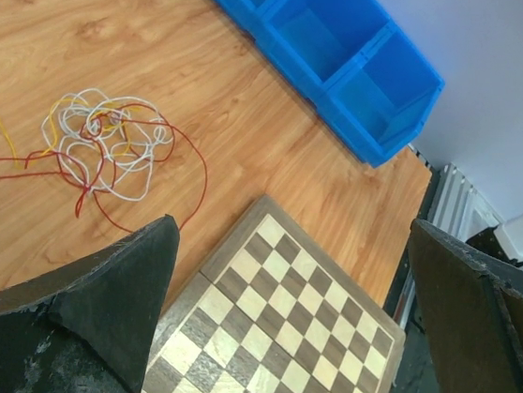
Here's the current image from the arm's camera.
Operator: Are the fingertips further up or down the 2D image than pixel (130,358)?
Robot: In the 2D image, the fingertips appear further up.
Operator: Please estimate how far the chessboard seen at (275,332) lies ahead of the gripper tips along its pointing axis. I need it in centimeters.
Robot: Only counting the approach direction, the chessboard seen at (275,332) is forward of the fingertip plane by 7.2 centimeters.
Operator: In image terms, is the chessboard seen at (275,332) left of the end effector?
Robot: yes
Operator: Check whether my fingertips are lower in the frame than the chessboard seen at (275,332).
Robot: No.
